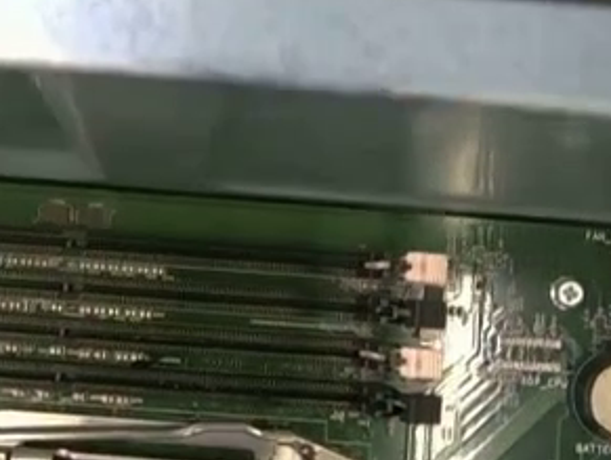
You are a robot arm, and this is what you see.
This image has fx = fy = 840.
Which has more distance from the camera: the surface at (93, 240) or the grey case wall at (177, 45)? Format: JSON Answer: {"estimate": "surface at (93, 240)"}
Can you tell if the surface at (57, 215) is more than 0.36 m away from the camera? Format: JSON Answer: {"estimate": false}
